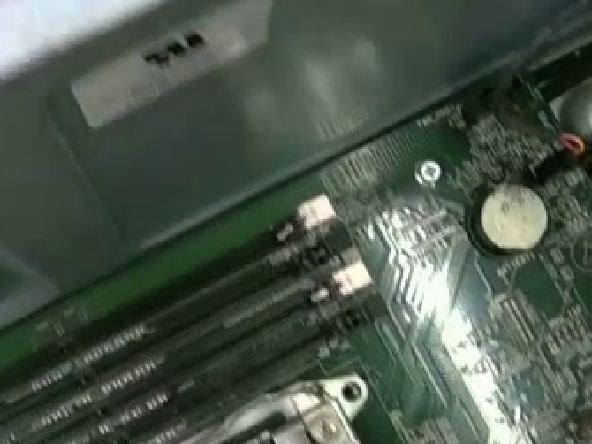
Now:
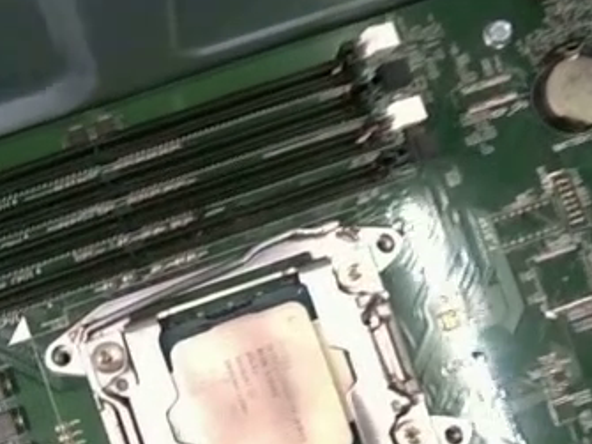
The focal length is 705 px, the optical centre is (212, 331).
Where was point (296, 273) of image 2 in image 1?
[270, 436]
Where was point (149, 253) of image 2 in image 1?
[131, 439]
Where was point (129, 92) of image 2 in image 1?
[89, 282]
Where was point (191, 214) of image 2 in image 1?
[165, 393]
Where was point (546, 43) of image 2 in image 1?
[476, 173]
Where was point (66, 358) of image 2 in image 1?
out of view
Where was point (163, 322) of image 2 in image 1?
out of view
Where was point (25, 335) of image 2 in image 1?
out of view
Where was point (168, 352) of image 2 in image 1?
out of view
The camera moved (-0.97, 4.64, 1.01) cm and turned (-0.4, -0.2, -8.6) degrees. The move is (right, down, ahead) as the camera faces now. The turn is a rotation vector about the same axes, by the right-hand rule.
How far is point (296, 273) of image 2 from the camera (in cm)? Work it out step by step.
Same point in image 1: (270, 436)
Lens distortion: small
Without the rotation = (270, 436) rotated by (0.4, 0.2, 8.6) degrees = (256, 439)
Shift in y = 439 − 273 = 166 px
Pixels from centre = 439 − 331 = 108 px
Depth = (focal length × move down − pixels from centre × move ahead) / shift = (705 × 4.64 − 108 × 1.01) / 166 = (3271.2 − 109.08) / 166 = 3162.12 / 166 = 19.0 cm
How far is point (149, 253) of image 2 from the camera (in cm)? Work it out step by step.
Same point in image 1: (131, 439)
Lens distortion: small
Without the rotation = (131, 439) rotated by (0.4, 0.2, 8.6) degrees = (119, 421)
Shift in y = 421 − 253 = 168 px
Pixels from centre = 421 − 331 = 90 px
Depth = (focal length × move down − pixels from centre × move ahead) / shift = (705 × 4.64 − 90 × 1.01) / 168 = (3271.2 − 90.9) / 168 = 3180.3 / 168 = 18.9 cm
